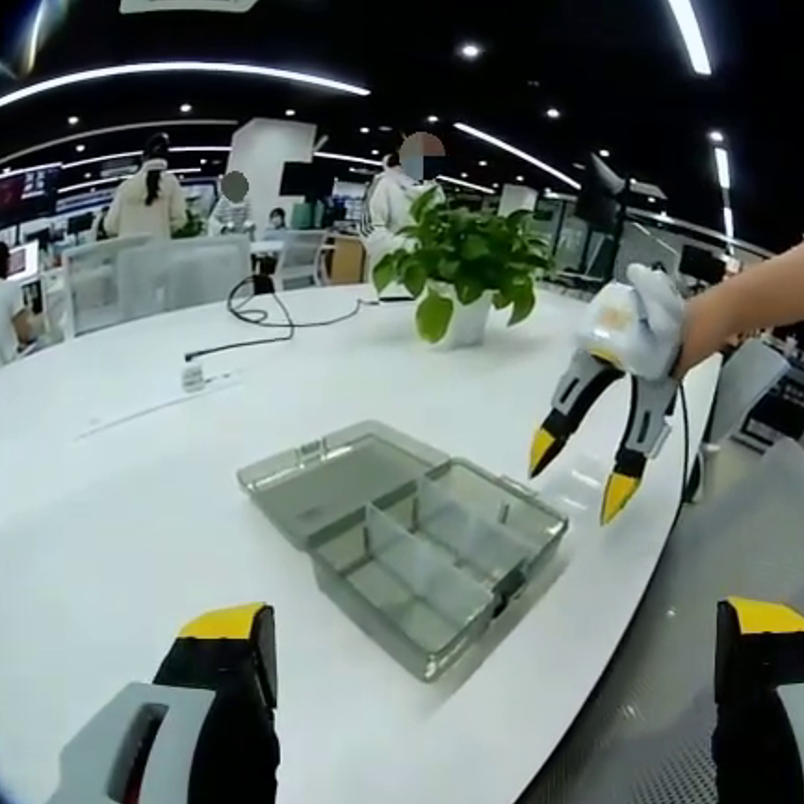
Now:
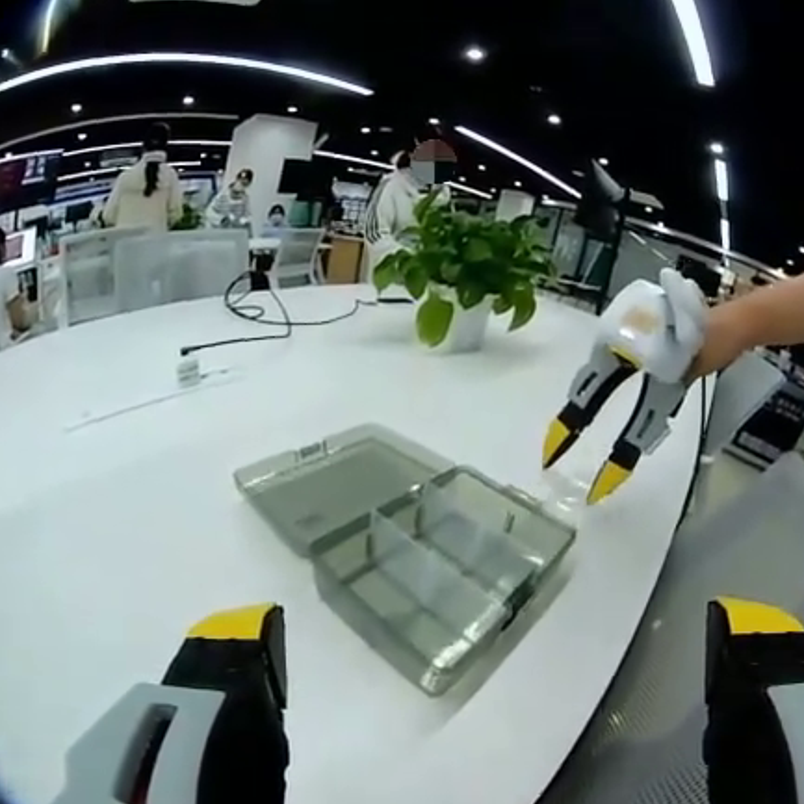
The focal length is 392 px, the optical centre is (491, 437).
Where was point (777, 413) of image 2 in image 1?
[784, 399]
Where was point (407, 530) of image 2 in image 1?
[403, 522]
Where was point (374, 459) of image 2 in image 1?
[372, 454]
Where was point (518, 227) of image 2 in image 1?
[515, 222]
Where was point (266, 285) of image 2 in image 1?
[270, 288]
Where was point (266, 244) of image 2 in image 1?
[268, 247]
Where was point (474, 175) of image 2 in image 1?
[475, 171]
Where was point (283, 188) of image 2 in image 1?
[284, 191]
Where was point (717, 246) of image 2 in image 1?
[721, 234]
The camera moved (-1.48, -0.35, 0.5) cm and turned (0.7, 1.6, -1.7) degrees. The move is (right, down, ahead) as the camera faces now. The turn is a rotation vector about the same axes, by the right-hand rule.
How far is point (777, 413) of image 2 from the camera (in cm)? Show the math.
Same point in image 1: (784, 399)
Lens distortion: too large to triangulate
Depth by eye: about 238.2 cm
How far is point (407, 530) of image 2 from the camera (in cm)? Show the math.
Same point in image 1: (403, 522)
Lens distortion: small
Without the rotation = (403, 522) rotated by (-0.7, -1.6, 1.7) degrees = (389, 525)
Parallax in x = 389 - 407 = -18 px
Pixels from centre = 389 - 491 = -102 px
Depth = (focal length * move right - pixels from centre * move ahead) / parallax = (392 * (-1.48) - (-102) * 0.5) / (-18) = (-580.16 - (-51)) / (-18) = -529.16 / (-18) = 29.4 cm
